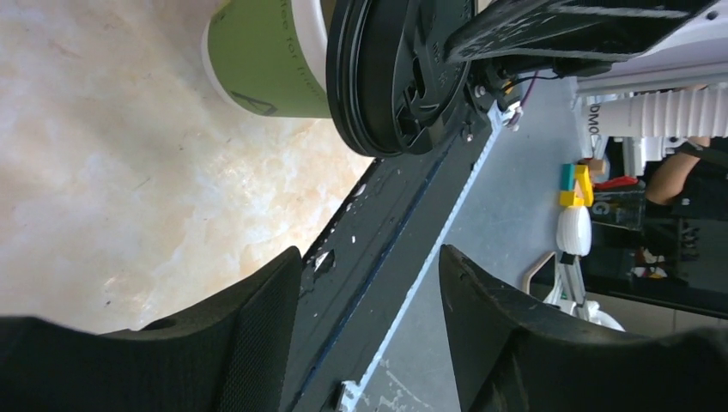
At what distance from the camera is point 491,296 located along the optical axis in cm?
9.2

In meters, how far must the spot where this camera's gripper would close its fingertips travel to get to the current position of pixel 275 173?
0.116

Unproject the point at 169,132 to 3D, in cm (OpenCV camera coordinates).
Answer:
(-10.3, -3.8, 19.0)

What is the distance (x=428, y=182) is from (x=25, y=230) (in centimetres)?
29.6

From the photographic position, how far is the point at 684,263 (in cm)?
432.4

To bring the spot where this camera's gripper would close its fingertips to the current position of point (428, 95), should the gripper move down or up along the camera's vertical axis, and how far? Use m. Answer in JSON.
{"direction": "up", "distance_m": 0.064}

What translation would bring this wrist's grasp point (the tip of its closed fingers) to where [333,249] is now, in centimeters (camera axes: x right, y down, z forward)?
(-2.8, 1.4, 13.3)

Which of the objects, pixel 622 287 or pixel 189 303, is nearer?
pixel 189 303

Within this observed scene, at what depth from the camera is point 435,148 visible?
0.375 metres

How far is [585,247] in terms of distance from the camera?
705mm

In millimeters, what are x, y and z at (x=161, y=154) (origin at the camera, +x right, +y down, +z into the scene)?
(-106, -26, 188)

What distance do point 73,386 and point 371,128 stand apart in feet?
0.370

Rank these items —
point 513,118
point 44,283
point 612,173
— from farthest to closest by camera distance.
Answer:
point 612,173
point 513,118
point 44,283

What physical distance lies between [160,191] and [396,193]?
0.639ft

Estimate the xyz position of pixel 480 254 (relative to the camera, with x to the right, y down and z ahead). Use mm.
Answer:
(138, 61, 464)

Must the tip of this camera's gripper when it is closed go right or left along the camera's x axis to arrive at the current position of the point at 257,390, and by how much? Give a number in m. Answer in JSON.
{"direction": "left", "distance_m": 0.027}

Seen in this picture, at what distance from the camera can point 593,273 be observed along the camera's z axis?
4162mm

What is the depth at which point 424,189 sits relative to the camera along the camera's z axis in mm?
363

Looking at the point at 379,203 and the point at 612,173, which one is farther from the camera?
the point at 612,173

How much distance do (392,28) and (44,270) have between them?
0.174 m

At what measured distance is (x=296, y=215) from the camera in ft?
0.840

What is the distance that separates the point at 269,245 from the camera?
0.242 meters

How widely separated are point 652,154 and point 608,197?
0.576m

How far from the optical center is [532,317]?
0.078 meters

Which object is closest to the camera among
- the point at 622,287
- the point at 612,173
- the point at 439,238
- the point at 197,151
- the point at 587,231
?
the point at 197,151

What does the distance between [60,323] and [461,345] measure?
173 mm

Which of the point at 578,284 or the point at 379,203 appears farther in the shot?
the point at 578,284
